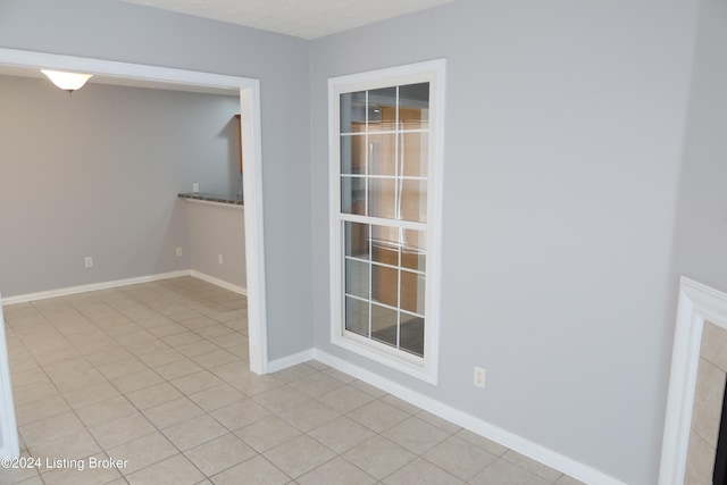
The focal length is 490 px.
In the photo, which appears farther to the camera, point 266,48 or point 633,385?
point 266,48

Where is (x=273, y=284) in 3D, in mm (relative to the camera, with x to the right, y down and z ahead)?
(-684, 318, 3682)

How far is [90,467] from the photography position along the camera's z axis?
100 inches

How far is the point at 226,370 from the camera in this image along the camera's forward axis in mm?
3729

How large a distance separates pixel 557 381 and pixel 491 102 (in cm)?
149

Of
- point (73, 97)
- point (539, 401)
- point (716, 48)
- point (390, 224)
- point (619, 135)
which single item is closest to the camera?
point (716, 48)

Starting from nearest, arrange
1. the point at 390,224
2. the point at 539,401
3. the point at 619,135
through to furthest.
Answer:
the point at 619,135 → the point at 539,401 → the point at 390,224

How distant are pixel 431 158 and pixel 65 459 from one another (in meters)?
2.63

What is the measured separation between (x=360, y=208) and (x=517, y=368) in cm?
155

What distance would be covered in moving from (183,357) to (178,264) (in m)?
2.86

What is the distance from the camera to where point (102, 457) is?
104 inches

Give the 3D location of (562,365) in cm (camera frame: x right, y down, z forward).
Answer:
(101, 62, 246)

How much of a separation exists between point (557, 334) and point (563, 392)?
0.30 m

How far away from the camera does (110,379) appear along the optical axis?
3561mm

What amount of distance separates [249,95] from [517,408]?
2624 mm

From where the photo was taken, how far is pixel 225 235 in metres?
5.96

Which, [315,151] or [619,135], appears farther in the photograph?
[315,151]

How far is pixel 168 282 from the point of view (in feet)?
20.7

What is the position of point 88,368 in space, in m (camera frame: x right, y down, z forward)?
(-2.12, 0.97, 3.75)

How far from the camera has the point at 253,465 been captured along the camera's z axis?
2.59 metres

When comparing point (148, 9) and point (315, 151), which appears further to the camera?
point (315, 151)

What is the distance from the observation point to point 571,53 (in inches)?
88.9

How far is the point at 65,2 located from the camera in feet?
8.28
